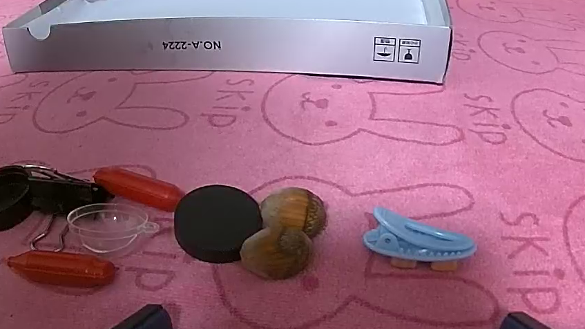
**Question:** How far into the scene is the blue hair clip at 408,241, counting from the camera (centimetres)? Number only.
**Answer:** 17.3

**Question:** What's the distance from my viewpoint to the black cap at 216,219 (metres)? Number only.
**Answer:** 0.183

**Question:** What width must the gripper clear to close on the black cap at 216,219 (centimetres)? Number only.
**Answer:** 3.2

